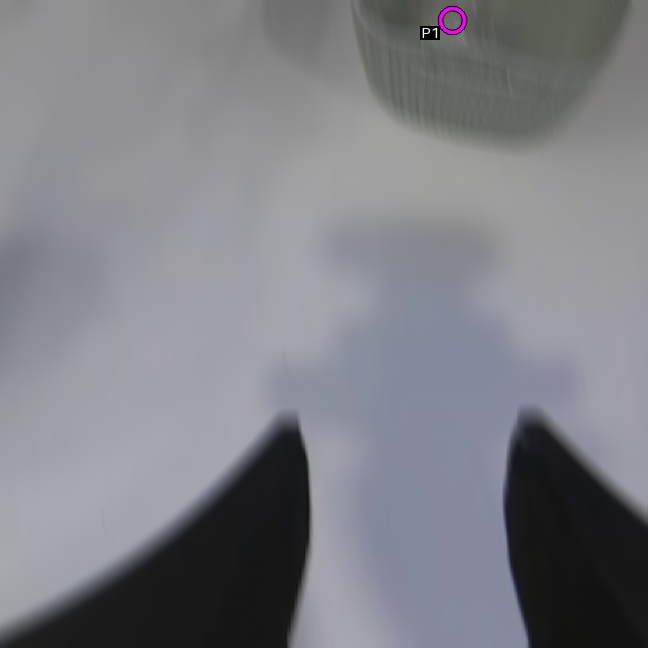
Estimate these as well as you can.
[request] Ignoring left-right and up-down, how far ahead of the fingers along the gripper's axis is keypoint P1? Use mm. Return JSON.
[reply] {"value_mm": 350}
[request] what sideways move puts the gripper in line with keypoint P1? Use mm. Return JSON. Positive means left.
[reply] {"left_mm": -36}
